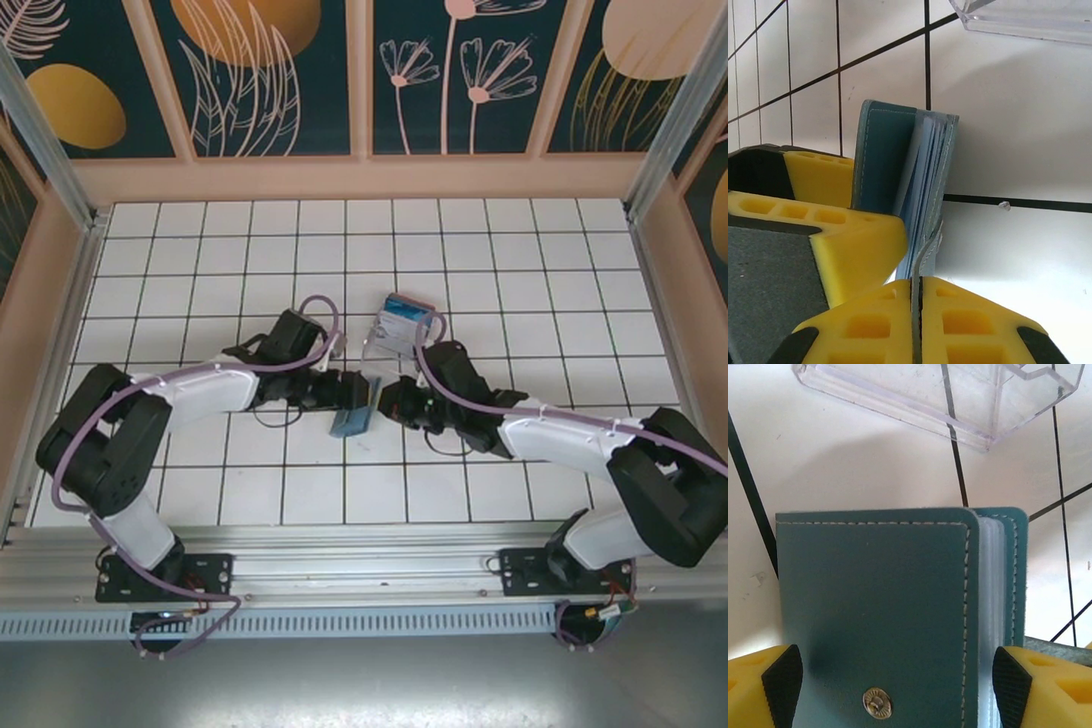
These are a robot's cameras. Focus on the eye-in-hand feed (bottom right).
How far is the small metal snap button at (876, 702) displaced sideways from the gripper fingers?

left by 0.6 cm

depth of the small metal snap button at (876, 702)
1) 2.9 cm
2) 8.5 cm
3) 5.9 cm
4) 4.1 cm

2)

